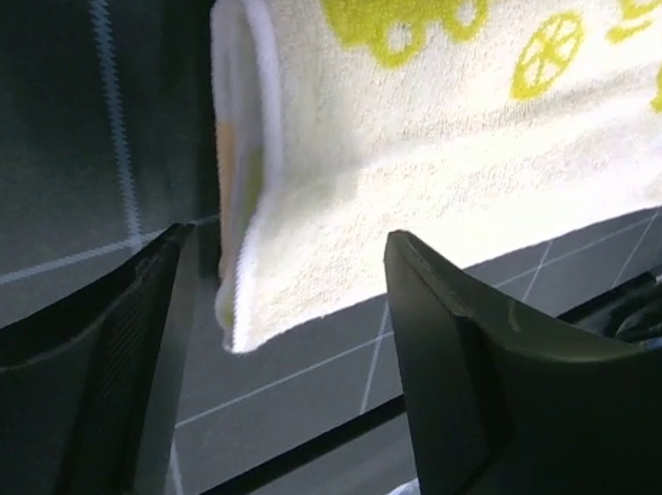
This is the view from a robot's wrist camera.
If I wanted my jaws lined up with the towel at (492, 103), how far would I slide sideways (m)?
Right by 0.060 meters
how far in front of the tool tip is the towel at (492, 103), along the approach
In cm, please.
4.1 centimeters
